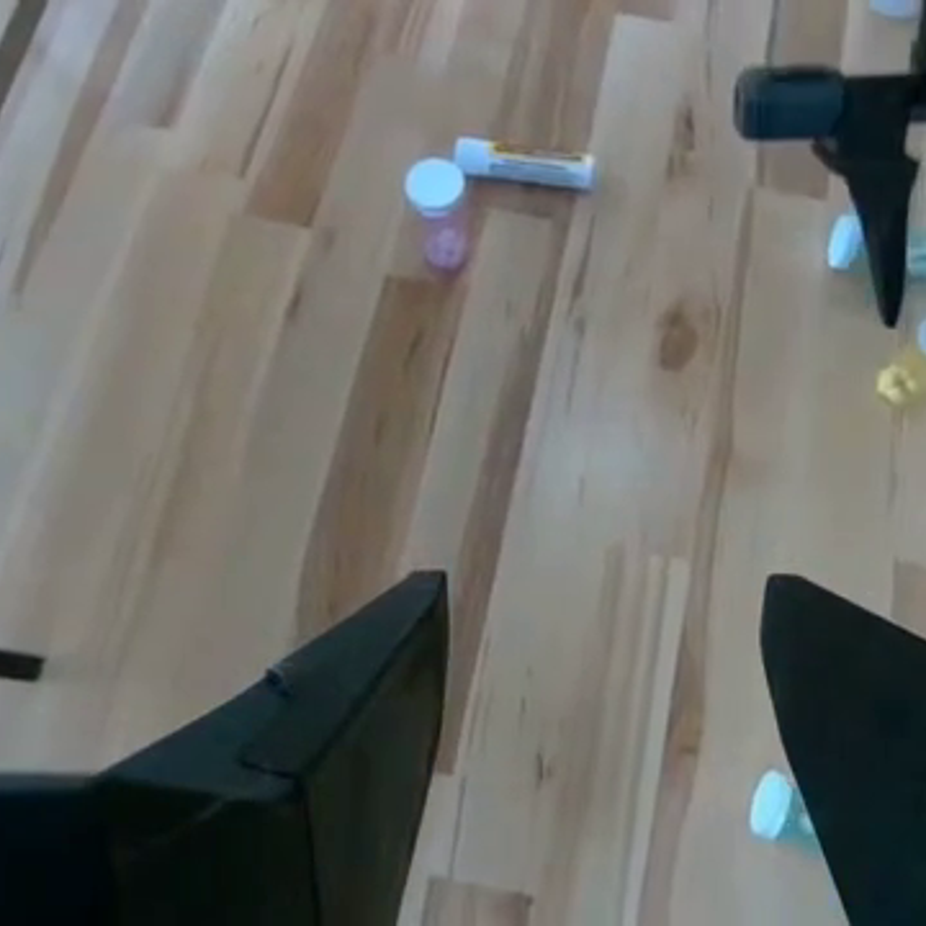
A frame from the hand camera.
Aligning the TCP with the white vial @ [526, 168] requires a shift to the left.
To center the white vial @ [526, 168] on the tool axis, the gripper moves 2.2 cm to the left and 5.5 cm up.
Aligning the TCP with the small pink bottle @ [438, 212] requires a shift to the left.
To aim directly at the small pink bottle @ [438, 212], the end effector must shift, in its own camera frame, up.
